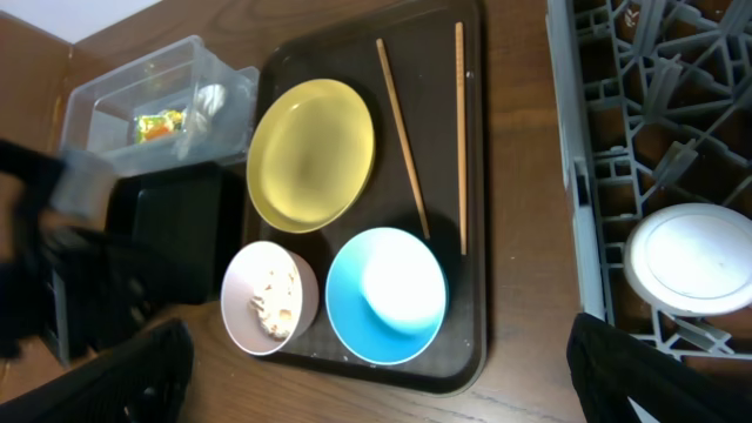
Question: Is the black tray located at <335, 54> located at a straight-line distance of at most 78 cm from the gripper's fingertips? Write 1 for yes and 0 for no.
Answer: 1

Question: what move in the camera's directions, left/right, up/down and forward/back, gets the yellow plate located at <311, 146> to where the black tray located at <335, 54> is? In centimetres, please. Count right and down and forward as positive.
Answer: +2.7, -11.5, +0.9

